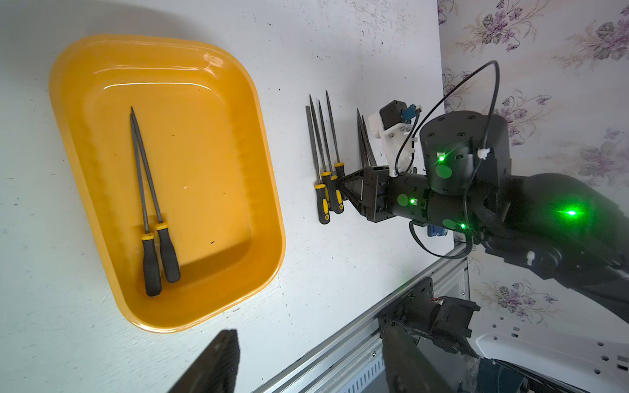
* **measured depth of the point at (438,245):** 66.0 cm
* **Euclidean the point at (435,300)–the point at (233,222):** 46.6 cm
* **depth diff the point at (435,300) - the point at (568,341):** 20.3 cm
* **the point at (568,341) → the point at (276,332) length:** 40.7 cm
